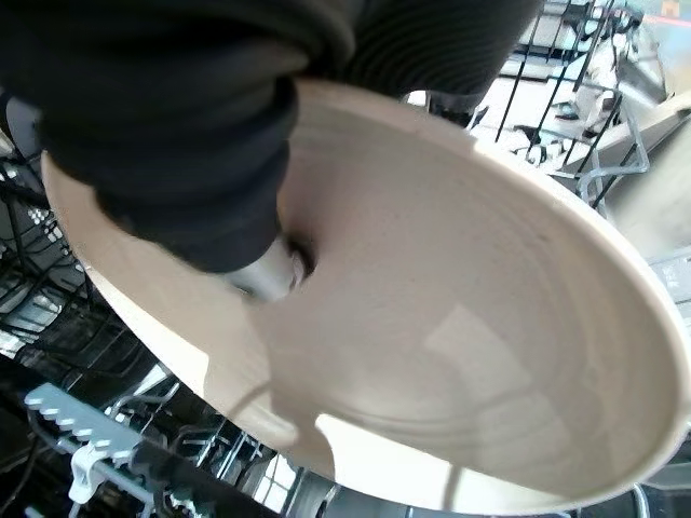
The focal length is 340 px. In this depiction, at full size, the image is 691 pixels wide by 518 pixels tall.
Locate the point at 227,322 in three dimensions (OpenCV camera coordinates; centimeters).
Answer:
(-5.6, 2.6, 18.9)

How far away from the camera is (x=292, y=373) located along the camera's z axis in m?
0.202

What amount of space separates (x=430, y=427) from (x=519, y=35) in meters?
0.158

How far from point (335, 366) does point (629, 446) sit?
116 mm

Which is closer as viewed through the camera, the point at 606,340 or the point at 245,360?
the point at 606,340

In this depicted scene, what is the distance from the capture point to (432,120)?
65mm

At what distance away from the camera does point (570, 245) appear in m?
0.069

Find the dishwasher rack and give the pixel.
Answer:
[77, 465]

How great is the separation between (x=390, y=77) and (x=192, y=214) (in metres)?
0.047

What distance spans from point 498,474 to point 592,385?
0.243 ft

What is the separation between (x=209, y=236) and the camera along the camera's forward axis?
0.073 meters

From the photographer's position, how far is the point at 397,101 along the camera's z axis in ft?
0.219

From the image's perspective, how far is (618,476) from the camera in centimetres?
10.4

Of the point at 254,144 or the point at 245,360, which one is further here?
the point at 245,360

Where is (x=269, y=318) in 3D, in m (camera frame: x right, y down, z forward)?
(-0.031, 0.023, 0.176)

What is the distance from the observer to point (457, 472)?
6.53 inches

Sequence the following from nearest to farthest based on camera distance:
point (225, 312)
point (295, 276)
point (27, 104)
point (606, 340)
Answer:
point (27, 104) → point (606, 340) → point (295, 276) → point (225, 312)

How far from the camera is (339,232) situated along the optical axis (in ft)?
0.376
